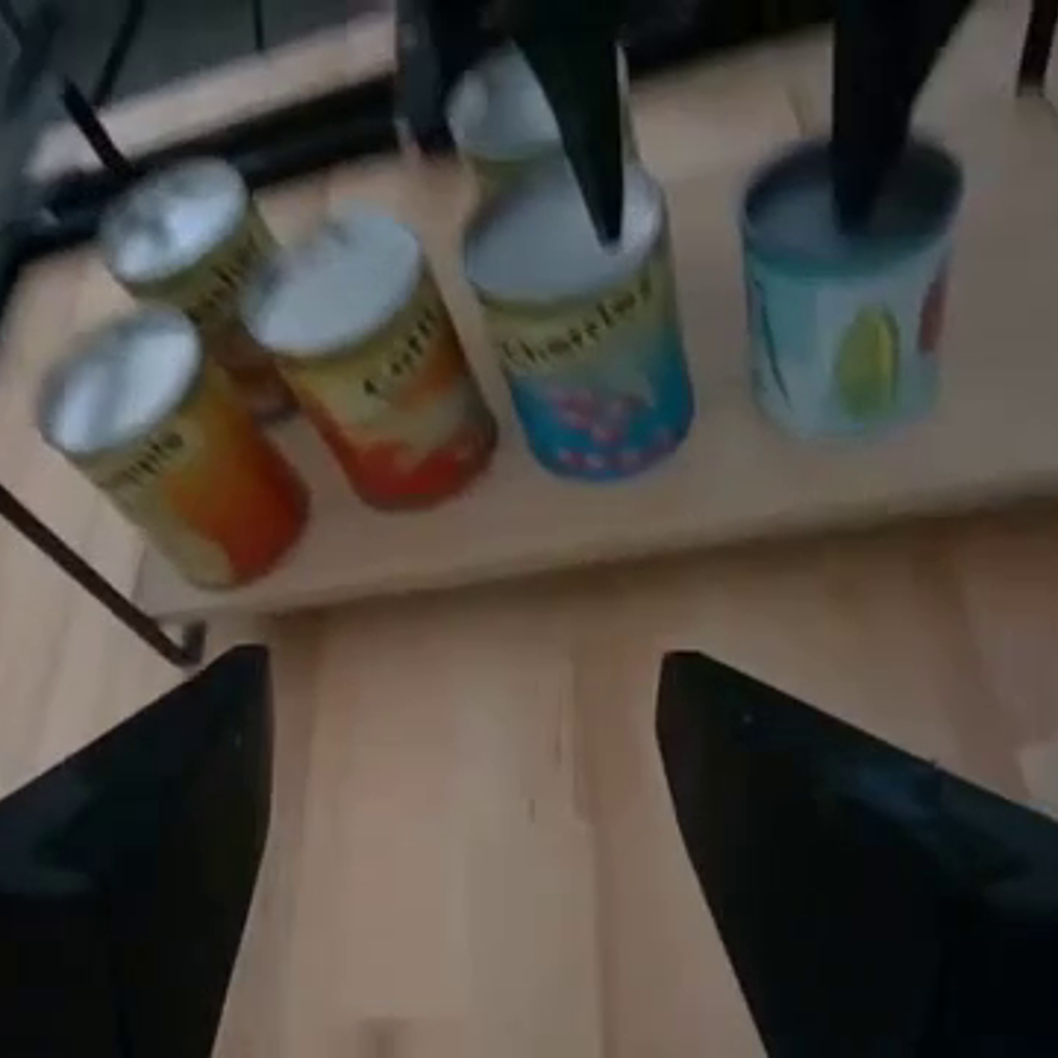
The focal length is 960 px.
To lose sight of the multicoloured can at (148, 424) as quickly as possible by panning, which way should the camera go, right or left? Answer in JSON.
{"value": "right"}
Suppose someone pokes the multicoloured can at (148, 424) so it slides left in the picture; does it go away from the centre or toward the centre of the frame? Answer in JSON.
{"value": "away from the centre"}
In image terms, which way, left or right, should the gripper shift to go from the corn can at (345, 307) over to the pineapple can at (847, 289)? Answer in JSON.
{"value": "right"}
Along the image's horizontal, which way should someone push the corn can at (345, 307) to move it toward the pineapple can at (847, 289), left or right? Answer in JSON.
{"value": "right"}
